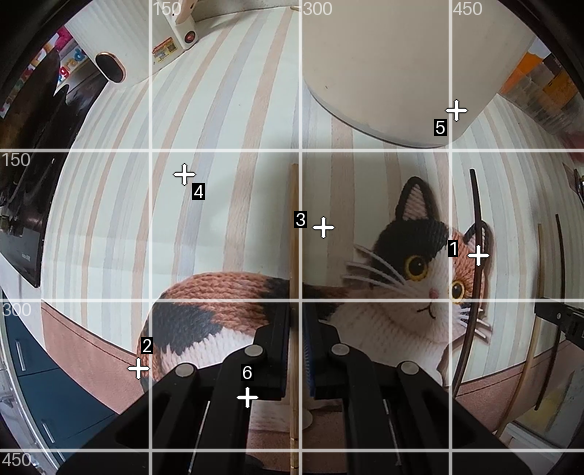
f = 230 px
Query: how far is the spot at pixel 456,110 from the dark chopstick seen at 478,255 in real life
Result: 107 millimetres
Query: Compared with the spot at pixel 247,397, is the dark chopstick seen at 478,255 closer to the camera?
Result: no
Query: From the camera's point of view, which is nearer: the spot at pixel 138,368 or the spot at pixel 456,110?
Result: the spot at pixel 456,110
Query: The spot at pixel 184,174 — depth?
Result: 150 millimetres
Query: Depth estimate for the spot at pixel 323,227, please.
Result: 137 millimetres
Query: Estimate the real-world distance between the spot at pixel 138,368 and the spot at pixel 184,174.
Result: 162 millimetres
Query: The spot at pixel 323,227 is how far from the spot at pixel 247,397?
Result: 105 millimetres
